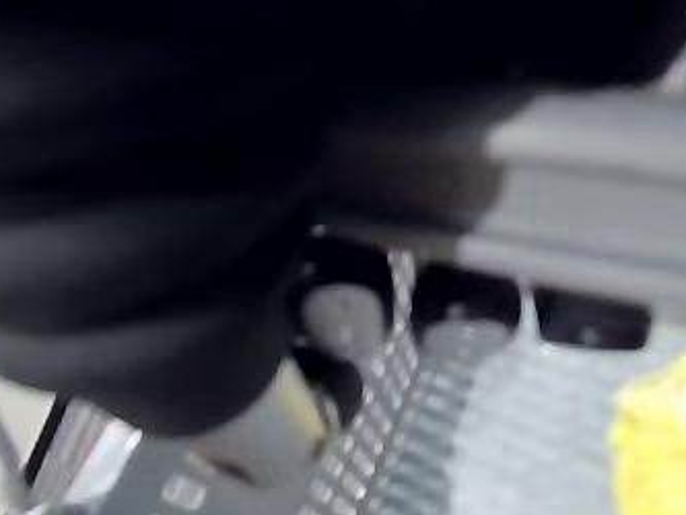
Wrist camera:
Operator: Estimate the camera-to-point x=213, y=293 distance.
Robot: 66 mm
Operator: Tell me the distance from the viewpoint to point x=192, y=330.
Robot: 66 mm
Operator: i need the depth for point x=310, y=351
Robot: 102 mm
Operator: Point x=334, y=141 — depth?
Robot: 75 mm
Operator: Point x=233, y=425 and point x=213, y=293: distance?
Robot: 25 mm
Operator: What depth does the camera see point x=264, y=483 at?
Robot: 101 mm
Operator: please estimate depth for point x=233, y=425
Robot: 82 mm
